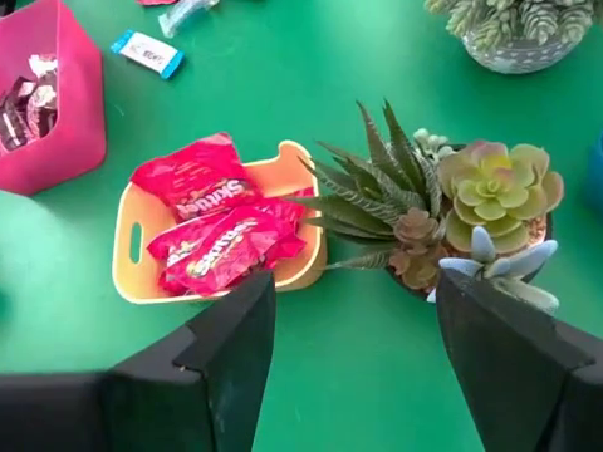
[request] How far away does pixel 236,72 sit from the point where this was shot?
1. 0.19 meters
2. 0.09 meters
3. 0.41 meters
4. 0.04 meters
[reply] 3.
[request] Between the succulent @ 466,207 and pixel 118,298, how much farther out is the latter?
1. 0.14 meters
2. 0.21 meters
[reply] 1.
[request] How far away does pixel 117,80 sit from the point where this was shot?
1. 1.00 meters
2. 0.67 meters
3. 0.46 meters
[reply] 3.
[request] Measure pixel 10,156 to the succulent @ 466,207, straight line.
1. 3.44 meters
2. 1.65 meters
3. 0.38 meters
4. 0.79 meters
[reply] 3.
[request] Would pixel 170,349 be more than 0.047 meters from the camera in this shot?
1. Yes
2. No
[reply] 1.
